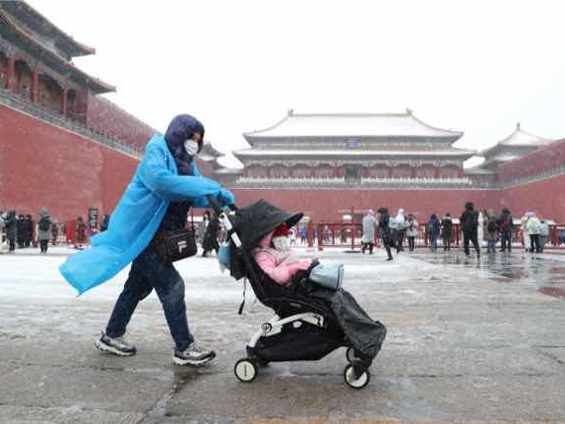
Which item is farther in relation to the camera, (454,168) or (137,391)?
(454,168)

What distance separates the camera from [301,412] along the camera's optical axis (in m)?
1.86

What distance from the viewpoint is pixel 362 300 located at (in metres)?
4.62

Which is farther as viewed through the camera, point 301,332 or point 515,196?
point 515,196

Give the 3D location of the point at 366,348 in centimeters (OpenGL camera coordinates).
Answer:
(36, -58, -213)

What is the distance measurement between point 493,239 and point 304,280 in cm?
1161

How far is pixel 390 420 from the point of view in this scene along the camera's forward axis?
1.77 meters

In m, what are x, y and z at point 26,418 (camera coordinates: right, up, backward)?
(-0.92, -0.74, -1.78)

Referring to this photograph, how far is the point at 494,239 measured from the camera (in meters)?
12.7

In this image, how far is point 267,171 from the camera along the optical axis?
34280 millimetres

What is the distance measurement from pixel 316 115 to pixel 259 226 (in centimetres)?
3555

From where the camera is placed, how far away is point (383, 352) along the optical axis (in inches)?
107

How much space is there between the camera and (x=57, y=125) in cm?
1880

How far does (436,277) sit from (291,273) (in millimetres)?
4843

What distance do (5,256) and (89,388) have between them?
10142 mm

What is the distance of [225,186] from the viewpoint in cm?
3275

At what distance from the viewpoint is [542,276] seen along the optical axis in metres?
6.70

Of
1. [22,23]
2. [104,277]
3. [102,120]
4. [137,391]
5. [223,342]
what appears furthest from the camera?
[102,120]

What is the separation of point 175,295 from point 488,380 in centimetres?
151

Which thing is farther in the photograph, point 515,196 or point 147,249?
point 515,196

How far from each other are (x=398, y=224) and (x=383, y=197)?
1912cm

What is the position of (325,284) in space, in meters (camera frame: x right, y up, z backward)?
(0.19, -0.32, -2.20)

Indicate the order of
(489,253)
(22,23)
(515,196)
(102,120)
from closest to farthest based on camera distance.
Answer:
(489,253) < (22,23) < (102,120) < (515,196)
